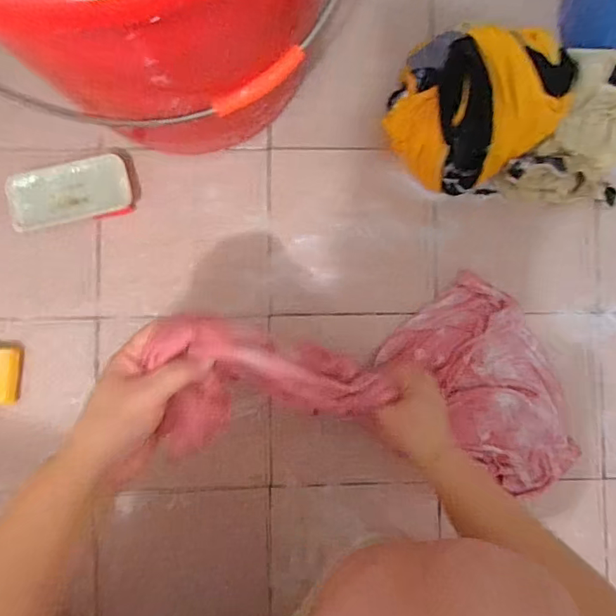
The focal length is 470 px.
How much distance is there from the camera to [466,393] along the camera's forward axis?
557 millimetres

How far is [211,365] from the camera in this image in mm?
363

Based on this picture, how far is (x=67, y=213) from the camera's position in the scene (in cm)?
53.3

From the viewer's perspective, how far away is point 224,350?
0.369 meters

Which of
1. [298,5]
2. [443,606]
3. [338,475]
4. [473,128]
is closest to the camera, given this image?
[443,606]

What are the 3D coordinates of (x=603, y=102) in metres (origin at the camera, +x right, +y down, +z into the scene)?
(0.312, -0.217, 0.501)

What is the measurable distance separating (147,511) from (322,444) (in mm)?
221

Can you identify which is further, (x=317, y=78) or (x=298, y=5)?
(x=317, y=78)

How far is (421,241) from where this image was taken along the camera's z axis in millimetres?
574

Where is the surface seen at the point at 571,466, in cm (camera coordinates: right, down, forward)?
(31.0, 18.6, 55.9)

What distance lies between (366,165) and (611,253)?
0.317m

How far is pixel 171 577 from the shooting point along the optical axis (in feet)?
1.847

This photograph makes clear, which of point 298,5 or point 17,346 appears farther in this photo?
point 17,346

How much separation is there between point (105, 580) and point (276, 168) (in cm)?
52.1

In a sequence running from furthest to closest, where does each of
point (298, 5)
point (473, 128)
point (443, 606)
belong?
point (473, 128), point (298, 5), point (443, 606)

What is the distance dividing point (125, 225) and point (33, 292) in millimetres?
134

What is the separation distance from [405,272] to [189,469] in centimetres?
34.9

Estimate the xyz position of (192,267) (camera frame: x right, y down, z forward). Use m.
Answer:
(-0.138, -0.049, 0.570)

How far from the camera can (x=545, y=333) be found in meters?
0.580

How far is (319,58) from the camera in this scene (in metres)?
0.571

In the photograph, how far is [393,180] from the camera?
57.2 centimetres

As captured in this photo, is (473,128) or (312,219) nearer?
(473,128)

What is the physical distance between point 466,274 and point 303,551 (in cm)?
38.2
